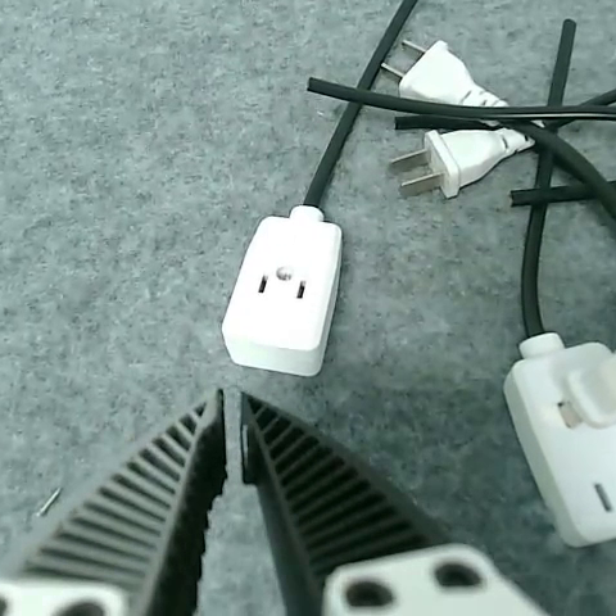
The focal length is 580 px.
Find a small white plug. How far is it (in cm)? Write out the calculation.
Pixel: (456, 159)
Edges: (392, 166), (498, 162)
Apparent span = √((498 - 392)² + (166 - 162)²) = 106 px
Actual span ≈ 3.7 cm
Depth = focal length × actual span / apparent span = 580 × 3.7 / 106 = 20.2 cm
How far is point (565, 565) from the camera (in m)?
0.155
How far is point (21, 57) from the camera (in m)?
0.263
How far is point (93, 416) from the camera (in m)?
0.189
